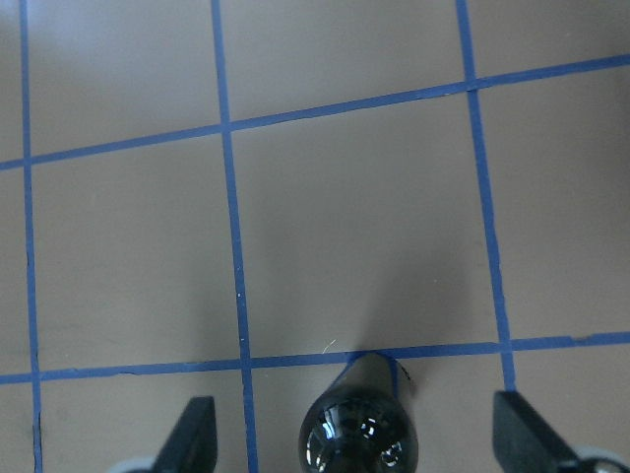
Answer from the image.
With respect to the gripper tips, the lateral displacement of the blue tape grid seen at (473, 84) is 13.4 centimetres to the right.
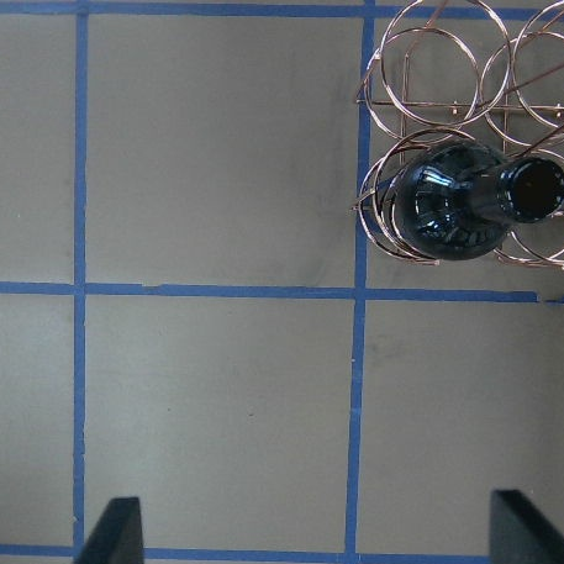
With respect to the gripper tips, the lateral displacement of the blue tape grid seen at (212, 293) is 6.2 centimetres to the left.
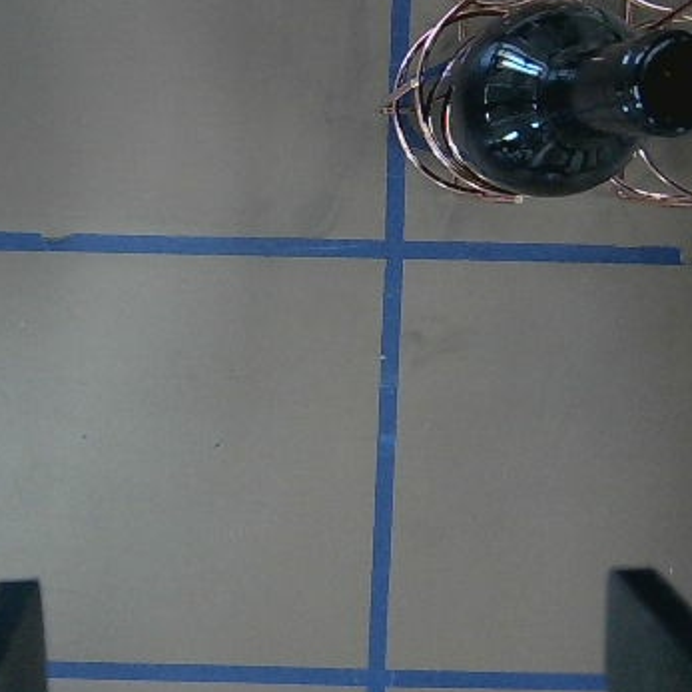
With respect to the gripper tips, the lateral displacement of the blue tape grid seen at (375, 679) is 5.7 centimetres to the right.
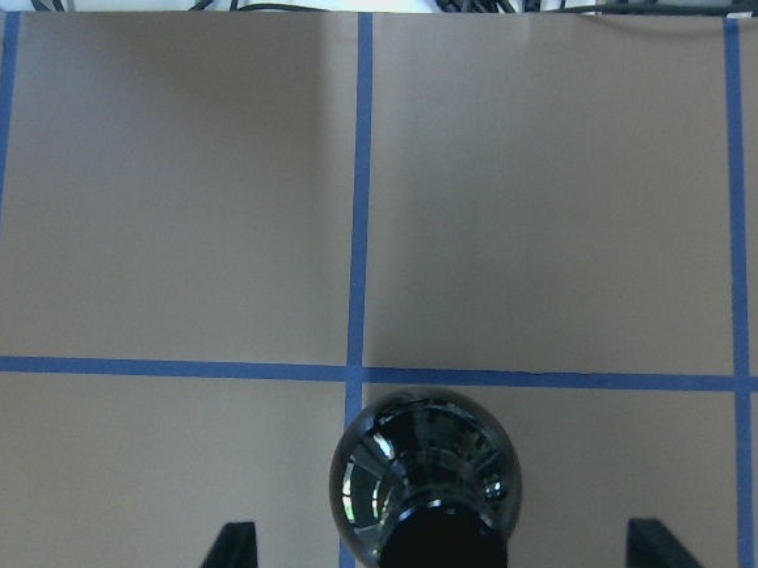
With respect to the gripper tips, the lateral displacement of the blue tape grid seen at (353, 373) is 3.6 centimetres to the left.
